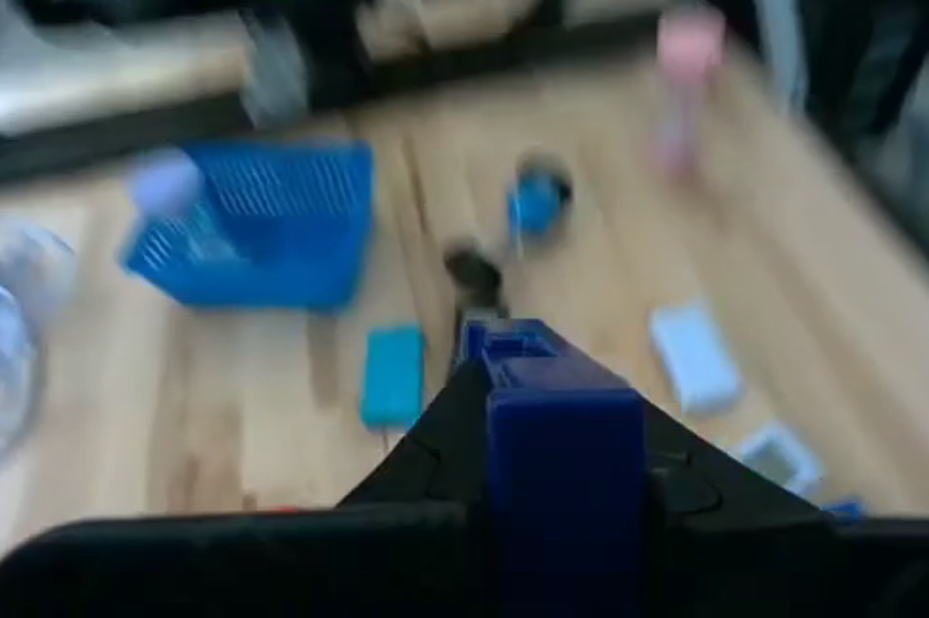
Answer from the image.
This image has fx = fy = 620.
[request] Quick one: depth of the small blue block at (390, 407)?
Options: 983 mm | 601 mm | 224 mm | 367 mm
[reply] 367 mm
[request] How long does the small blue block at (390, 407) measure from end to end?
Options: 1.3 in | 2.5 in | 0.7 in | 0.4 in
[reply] 2.5 in
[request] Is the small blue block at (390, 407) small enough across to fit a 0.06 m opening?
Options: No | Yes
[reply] Yes
